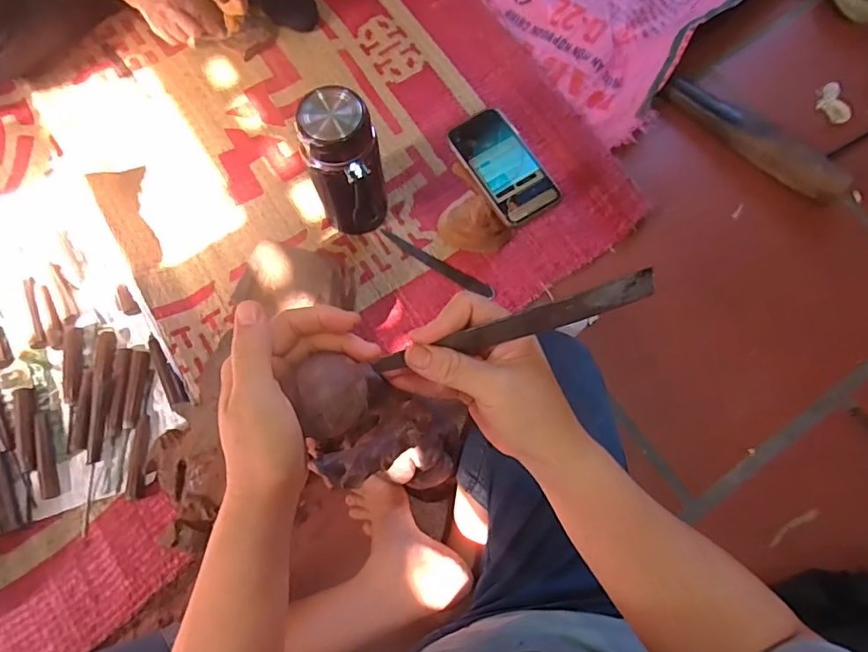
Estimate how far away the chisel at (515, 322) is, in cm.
30.6
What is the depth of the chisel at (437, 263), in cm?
76.9
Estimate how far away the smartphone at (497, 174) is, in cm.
60.4
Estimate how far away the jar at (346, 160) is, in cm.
67.5
